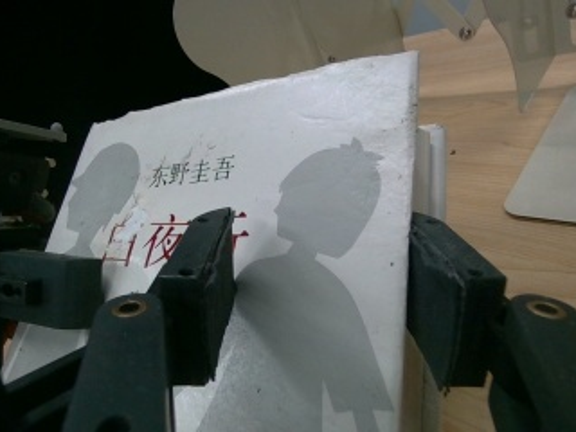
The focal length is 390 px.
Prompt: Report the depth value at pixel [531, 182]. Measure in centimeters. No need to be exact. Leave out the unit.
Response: 22

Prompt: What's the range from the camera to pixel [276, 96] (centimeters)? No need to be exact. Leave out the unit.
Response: 14

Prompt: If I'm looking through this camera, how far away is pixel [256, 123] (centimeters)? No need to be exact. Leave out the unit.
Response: 14

